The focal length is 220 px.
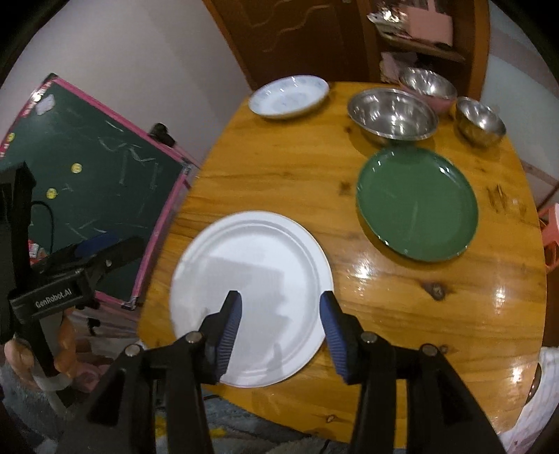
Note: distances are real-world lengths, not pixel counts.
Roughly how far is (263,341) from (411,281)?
7.32 inches

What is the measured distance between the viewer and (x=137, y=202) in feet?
1.725

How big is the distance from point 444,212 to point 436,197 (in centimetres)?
2.4

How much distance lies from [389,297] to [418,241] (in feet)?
0.249

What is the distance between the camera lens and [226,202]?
342 millimetres

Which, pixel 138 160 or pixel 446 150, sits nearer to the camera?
pixel 446 150

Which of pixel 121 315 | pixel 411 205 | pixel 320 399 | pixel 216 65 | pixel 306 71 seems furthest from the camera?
pixel 306 71

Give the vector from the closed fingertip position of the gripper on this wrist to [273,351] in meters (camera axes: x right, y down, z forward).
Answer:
(-0.009, 0.090, 0.092)

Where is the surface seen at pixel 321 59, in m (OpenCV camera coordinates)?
(0.258, -1.134, 0.966)

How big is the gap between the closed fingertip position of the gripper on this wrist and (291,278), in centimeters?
12.6

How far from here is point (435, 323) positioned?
0.180 metres

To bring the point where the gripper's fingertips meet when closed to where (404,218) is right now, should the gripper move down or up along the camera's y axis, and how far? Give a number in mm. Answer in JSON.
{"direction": "up", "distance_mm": 64}

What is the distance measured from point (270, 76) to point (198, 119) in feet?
2.171

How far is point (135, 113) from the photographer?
0.631 m

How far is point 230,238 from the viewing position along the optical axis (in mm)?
300

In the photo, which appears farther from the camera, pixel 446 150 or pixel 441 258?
pixel 446 150

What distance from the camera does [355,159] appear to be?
29.7 cm

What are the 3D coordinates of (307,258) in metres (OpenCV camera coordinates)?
(0.031, 0.021, 0.245)

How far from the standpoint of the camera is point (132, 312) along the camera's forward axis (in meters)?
0.518

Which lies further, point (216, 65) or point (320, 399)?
point (216, 65)

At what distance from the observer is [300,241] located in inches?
9.92

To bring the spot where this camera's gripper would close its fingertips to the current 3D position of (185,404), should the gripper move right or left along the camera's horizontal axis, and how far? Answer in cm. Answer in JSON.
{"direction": "left", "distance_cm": 2.6}

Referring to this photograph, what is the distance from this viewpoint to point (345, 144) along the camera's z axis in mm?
316

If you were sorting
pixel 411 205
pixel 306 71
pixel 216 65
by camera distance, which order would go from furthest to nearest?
pixel 306 71 → pixel 216 65 → pixel 411 205

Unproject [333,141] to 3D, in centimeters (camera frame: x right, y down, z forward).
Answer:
(9.0, -16.7, 32.5)

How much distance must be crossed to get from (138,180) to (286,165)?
0.478m

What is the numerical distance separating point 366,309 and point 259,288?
0.130 m
